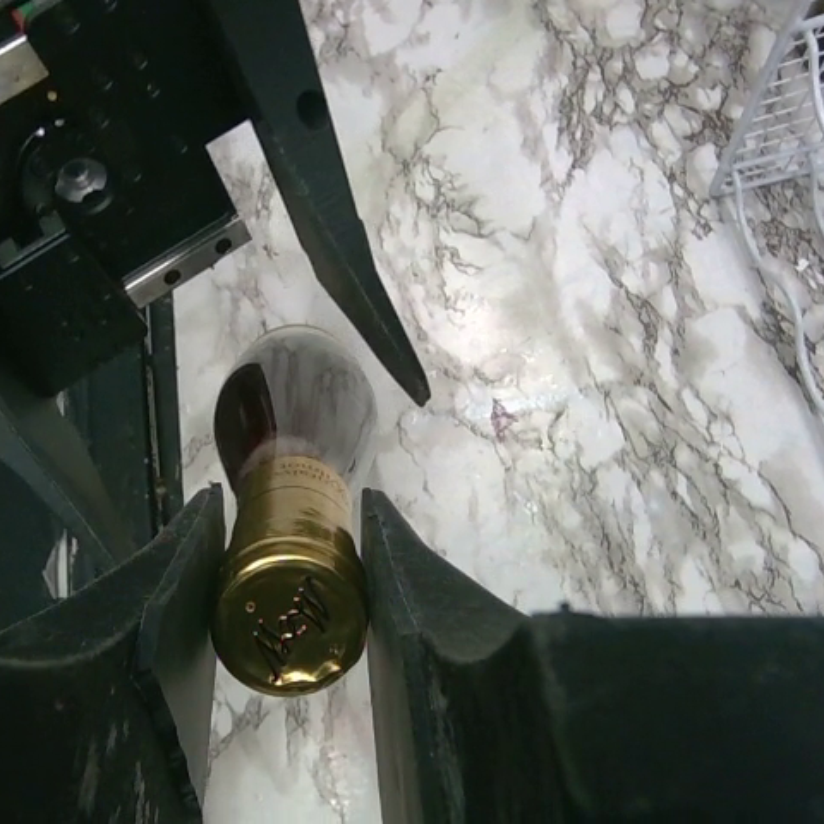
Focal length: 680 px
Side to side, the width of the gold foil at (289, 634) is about 1.0 in.
